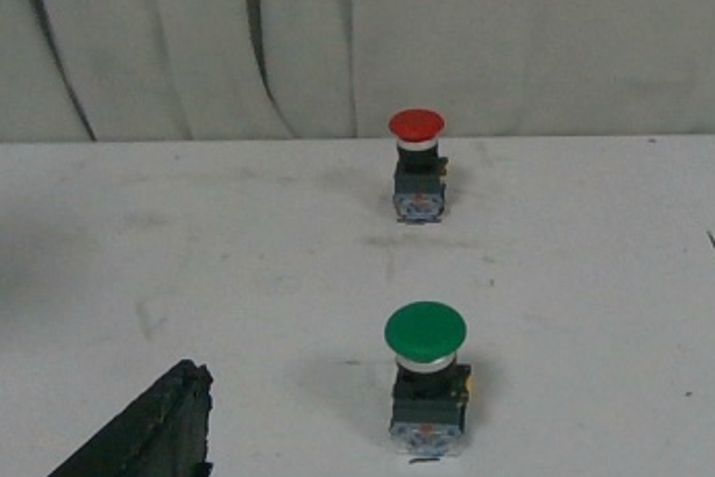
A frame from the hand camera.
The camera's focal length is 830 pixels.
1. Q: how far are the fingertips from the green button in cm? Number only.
28.8
